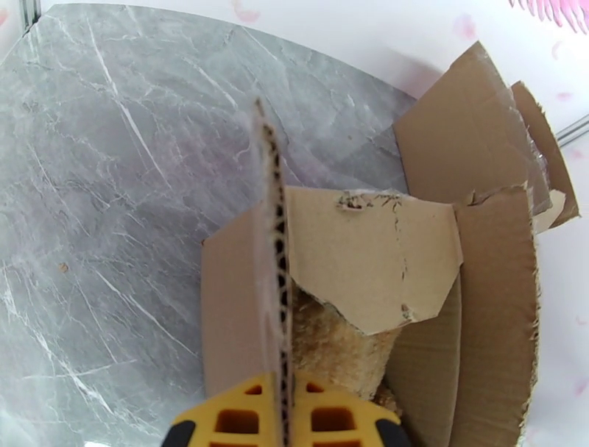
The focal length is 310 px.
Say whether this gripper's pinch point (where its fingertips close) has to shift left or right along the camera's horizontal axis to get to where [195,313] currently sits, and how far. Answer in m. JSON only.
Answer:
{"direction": "left", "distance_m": 0.089}

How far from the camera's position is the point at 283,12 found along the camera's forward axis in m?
0.391

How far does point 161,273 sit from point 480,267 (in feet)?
0.857

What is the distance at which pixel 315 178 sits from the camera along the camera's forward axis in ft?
1.243

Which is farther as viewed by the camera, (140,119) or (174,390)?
(140,119)

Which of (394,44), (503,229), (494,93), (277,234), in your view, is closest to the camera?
(277,234)

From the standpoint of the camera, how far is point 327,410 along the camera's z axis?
0.068m

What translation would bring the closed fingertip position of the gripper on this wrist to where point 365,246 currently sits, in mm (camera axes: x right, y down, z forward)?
(34, -41, 52)

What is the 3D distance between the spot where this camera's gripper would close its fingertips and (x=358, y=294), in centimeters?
5.6

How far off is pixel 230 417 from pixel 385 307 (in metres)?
0.092

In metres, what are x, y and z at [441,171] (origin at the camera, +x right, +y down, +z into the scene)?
(0.209, -0.079, 0.377)

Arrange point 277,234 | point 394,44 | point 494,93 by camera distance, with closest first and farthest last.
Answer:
point 277,234 < point 494,93 < point 394,44

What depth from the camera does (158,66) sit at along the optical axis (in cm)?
33.4

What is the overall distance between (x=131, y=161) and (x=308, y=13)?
346 mm

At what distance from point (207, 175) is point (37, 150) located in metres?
0.209

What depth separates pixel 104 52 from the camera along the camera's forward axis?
305 mm

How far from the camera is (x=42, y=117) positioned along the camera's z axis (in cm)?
25.1

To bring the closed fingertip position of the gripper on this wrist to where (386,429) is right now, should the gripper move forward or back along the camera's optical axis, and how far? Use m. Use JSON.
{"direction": "back", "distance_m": 0.034}

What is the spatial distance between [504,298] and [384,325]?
0.250 ft

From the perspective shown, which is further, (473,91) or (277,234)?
(473,91)

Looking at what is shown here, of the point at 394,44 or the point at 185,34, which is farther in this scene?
the point at 394,44

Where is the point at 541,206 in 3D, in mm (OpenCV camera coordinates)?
(256, -23, 227)

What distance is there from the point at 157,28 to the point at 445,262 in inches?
18.25

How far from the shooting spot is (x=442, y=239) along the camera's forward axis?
0.167 metres

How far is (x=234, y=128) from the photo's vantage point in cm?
35.3

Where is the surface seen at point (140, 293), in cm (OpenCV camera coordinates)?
(-13.5, 5.9, 25.9)

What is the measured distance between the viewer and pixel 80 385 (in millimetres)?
206
